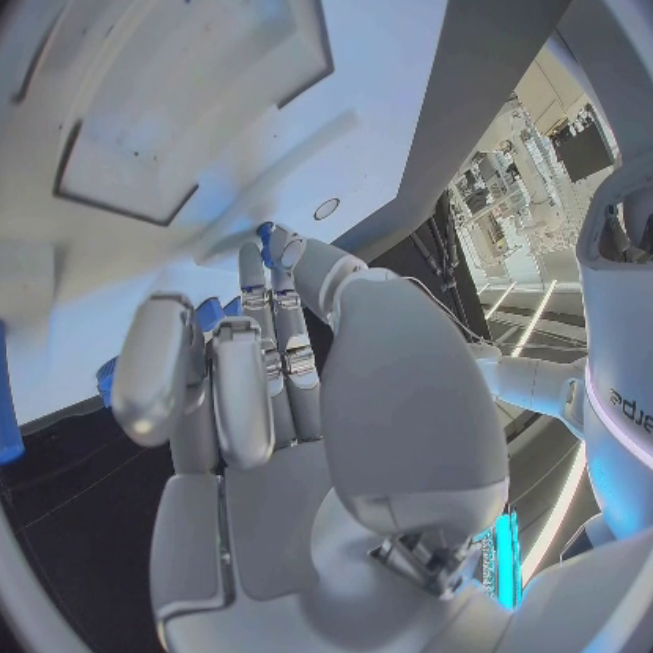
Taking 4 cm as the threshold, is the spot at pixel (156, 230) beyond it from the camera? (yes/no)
Yes
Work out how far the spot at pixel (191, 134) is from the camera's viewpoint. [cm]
Approx. 3.9 cm
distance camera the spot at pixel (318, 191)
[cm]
Approx. 12.8 cm
